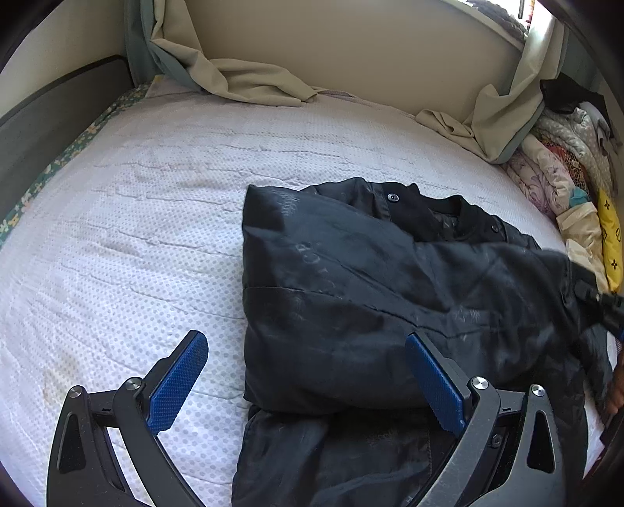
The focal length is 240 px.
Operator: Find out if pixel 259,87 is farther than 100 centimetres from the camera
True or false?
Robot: false
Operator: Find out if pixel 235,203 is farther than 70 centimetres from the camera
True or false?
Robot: false
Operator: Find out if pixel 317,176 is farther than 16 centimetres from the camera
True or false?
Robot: true
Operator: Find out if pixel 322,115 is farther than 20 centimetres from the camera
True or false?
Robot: true
